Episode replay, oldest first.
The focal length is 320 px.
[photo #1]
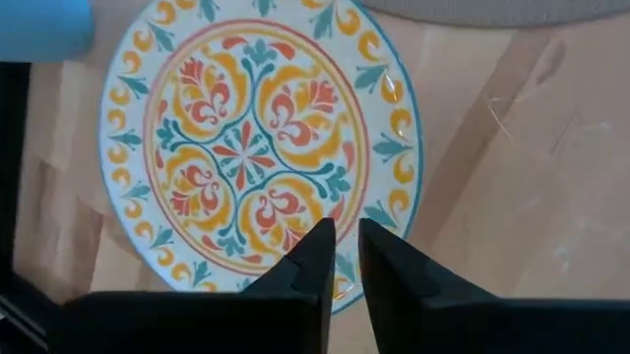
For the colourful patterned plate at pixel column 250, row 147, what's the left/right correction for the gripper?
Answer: 5.1 centimetres to the left.
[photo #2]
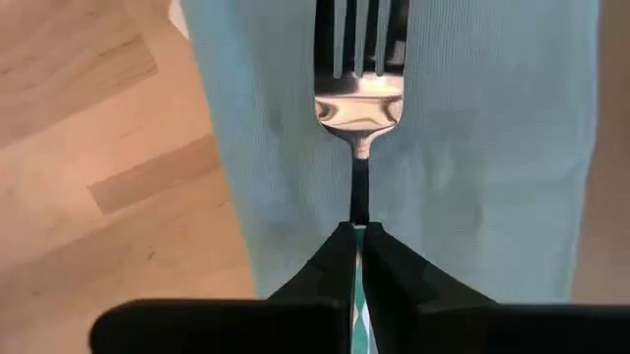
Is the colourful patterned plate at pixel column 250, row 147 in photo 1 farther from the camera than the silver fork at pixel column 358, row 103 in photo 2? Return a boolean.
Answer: True
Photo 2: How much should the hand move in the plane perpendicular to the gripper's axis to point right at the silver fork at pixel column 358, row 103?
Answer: 0.2 centimetres to the right, 4.4 centimetres up.
